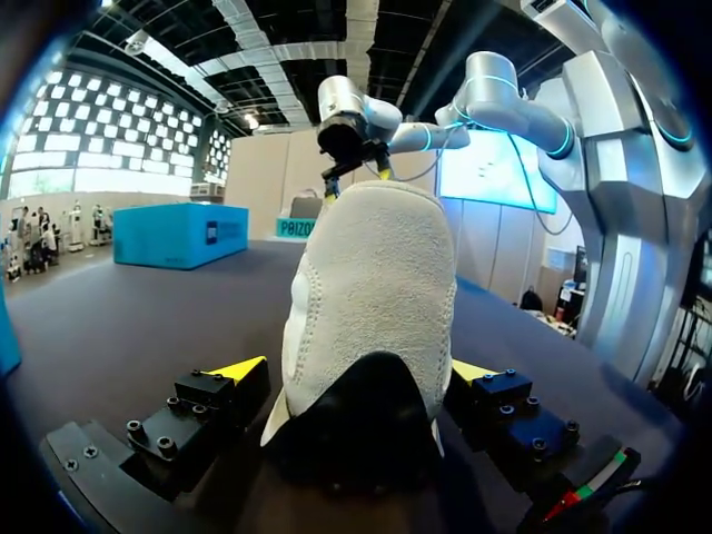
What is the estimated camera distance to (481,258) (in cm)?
223.5

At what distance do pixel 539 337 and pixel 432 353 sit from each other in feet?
0.955

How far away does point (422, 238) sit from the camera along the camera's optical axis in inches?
2.55

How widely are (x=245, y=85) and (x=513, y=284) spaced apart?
654.3 cm

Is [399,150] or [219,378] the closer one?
[219,378]

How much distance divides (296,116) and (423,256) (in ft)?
21.129

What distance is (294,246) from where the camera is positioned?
2.987 ft

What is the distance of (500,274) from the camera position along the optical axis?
226.6cm

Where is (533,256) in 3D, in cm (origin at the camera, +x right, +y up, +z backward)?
(210.2, 18.6, -217.7)

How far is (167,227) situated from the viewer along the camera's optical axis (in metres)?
0.376

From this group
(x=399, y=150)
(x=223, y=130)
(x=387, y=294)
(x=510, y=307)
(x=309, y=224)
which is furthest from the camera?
(x=223, y=130)

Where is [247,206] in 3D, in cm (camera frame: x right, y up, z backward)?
(-122.0, 75.2, -242.1)

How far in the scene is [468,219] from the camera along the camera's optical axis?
84.24 inches

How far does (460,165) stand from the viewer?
172.4 centimetres

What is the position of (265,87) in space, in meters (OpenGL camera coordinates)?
(-2.135, 4.434, -4.042)

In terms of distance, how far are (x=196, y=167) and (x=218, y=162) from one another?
0.664 metres

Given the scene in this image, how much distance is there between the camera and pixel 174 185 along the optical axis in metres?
4.184

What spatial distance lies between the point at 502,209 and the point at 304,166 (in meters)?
2.162

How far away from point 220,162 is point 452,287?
22.505ft

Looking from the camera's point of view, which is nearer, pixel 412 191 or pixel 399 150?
pixel 412 191

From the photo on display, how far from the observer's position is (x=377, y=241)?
64 millimetres

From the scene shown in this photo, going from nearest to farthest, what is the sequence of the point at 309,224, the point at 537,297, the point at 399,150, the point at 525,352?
1. the point at 525,352
2. the point at 399,150
3. the point at 309,224
4. the point at 537,297

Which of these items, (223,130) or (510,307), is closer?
(510,307)
